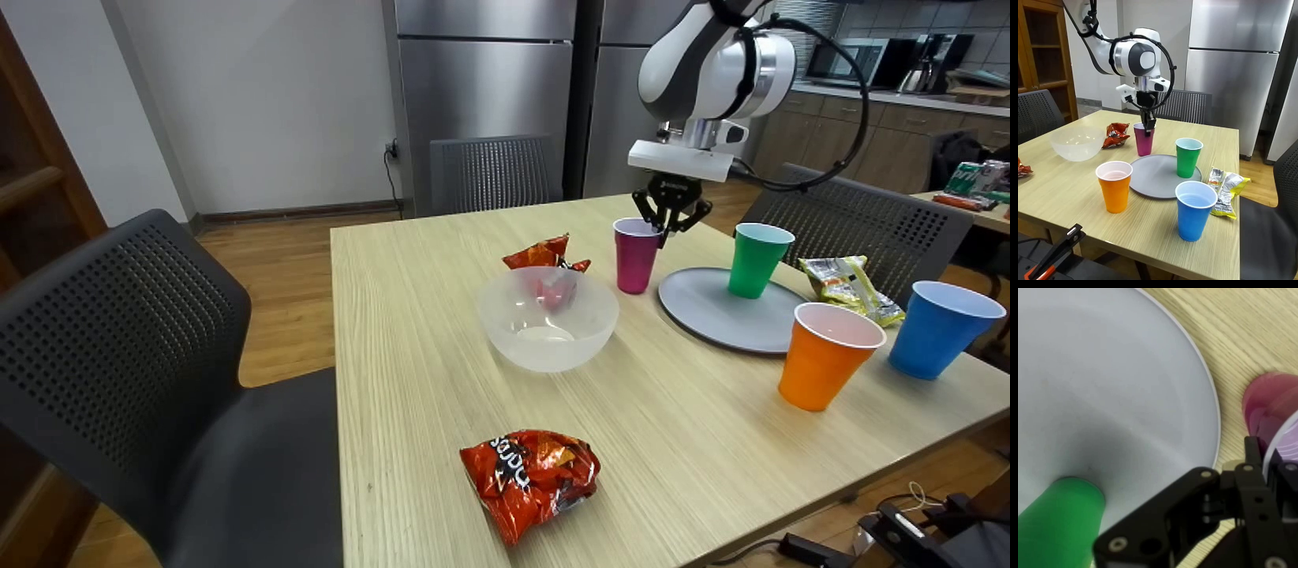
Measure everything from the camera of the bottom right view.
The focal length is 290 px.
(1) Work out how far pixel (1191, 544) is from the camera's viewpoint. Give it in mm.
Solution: Somewhere near 115 mm.
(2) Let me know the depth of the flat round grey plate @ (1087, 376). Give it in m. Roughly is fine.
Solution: 0.25 m, roughly.
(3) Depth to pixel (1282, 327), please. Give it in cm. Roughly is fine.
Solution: The depth is 22 cm.
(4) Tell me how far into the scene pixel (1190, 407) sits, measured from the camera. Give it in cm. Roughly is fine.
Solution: Roughly 25 cm from the viewpoint.
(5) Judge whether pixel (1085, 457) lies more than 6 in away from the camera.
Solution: yes
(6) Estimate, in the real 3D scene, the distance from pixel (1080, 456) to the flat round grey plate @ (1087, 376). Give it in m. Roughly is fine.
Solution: 0.08 m or so.
